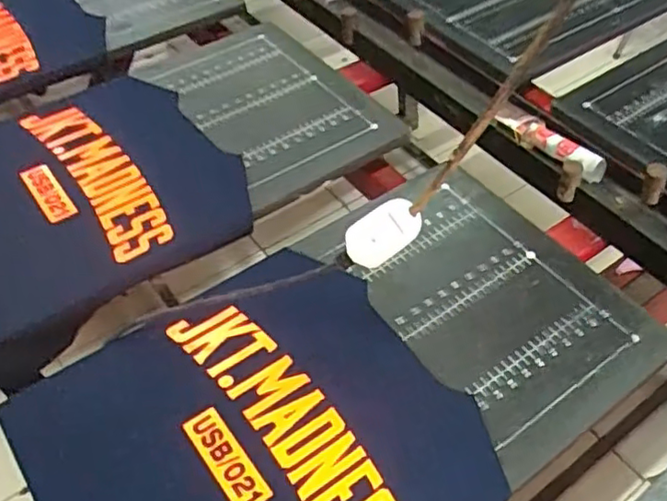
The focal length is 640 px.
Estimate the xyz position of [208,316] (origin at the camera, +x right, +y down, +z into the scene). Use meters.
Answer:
(-0.133, 0.074, 0.731)

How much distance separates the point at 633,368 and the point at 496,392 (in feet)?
0.491

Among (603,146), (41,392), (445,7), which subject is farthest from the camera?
(445,7)

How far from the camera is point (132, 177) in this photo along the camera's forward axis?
3.121 ft

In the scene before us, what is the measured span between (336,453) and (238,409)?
11.6 cm

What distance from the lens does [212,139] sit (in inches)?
40.14

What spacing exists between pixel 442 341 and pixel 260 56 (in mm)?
659

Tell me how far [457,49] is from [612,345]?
0.641 meters

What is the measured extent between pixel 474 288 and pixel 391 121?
366 mm

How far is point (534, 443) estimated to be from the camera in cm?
58.0

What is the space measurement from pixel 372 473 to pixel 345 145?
0.506m

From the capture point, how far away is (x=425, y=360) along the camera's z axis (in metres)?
0.677

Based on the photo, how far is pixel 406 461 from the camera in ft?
1.990

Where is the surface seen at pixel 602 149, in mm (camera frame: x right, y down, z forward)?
(363, -138, 828)

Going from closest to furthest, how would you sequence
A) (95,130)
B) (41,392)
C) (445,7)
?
1. (41,392)
2. (95,130)
3. (445,7)

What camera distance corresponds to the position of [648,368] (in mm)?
618

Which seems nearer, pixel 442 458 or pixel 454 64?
pixel 442 458

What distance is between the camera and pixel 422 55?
1.119 meters

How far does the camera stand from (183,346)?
728 mm

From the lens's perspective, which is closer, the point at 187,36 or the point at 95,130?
the point at 95,130

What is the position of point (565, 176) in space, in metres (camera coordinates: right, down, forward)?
(0.287, -0.093, 0.765)

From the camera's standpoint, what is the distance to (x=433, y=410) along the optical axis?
634 millimetres

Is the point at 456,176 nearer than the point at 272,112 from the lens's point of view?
Yes
